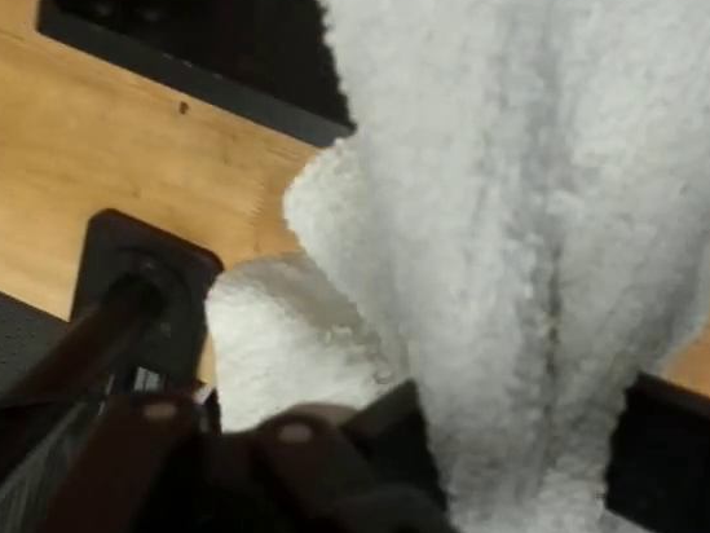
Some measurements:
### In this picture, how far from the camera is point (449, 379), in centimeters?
14 centimeters

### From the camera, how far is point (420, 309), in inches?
6 inches

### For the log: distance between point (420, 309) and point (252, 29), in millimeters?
224 millimeters

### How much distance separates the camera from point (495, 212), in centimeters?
14 centimeters

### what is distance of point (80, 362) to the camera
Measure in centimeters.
43 centimeters

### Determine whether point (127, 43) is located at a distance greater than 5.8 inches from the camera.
Yes

